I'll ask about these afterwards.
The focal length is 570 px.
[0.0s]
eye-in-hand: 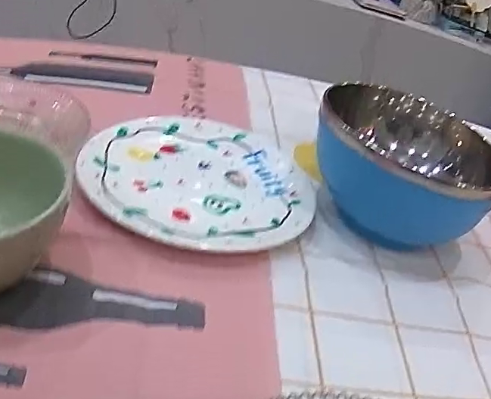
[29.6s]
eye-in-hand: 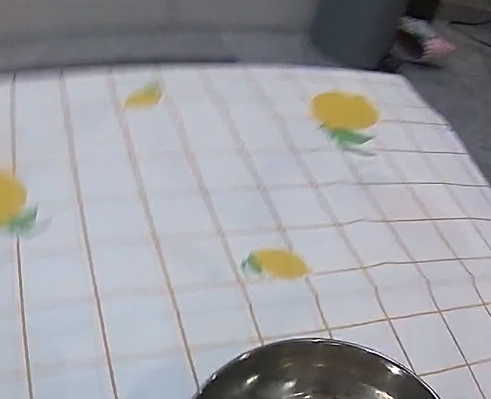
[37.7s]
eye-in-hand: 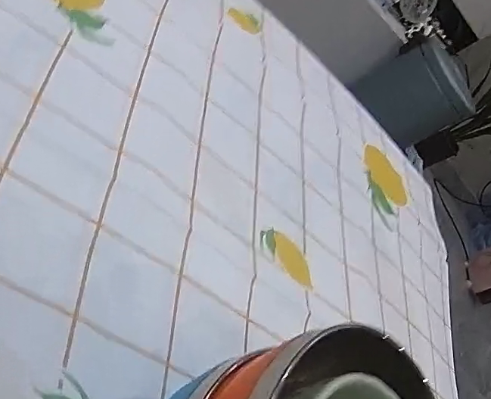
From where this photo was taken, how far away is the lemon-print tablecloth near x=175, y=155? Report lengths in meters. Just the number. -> 0.305
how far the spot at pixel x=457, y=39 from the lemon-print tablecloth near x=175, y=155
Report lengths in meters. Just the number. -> 1.776
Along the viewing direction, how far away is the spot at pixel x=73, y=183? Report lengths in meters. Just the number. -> 0.240
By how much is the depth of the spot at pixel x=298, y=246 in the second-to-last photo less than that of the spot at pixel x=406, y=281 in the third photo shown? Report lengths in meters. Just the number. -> 0.066
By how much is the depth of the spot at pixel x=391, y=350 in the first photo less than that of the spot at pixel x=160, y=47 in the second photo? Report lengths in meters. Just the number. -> 1.199
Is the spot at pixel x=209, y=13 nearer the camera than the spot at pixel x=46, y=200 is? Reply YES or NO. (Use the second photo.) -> NO
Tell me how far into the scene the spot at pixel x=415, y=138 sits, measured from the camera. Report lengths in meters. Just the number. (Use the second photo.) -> 0.579
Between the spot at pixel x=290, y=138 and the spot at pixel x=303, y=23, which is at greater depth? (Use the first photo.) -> spot at pixel x=303, y=23
